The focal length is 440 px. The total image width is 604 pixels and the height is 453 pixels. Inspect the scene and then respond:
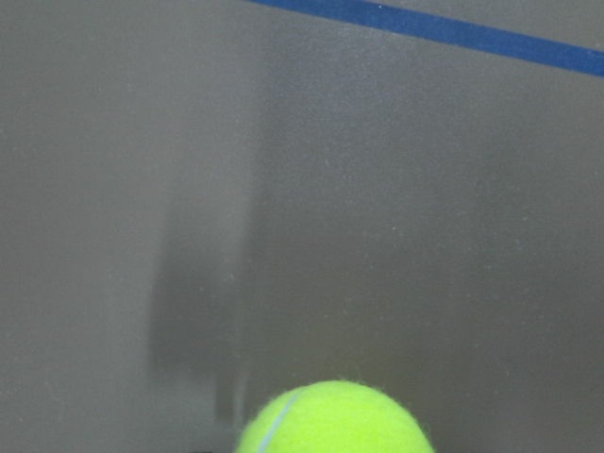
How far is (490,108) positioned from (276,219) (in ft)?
0.325

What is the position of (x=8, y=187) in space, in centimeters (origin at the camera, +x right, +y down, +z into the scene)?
(-12.3, -1.6, 18.3)

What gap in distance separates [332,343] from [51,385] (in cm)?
11.9

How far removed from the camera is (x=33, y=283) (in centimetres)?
18.2

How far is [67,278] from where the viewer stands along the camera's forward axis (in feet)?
0.596

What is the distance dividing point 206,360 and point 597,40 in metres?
0.208

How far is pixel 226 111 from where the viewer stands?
18.1cm

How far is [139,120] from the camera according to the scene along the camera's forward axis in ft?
0.596

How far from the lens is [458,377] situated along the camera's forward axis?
17.8 cm

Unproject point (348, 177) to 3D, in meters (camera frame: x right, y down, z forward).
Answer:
(0.019, -0.019, 0.180)

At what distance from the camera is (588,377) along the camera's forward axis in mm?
176

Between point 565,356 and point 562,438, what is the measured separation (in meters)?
0.034

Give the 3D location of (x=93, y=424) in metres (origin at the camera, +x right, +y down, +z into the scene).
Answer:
(-0.087, 0.083, 0.181)

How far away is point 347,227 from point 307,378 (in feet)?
0.211

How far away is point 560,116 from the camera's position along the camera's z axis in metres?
0.178

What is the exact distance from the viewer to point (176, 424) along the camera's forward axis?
0.590 feet

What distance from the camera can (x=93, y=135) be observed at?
18.2cm

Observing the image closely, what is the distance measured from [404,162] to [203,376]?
0.121 metres
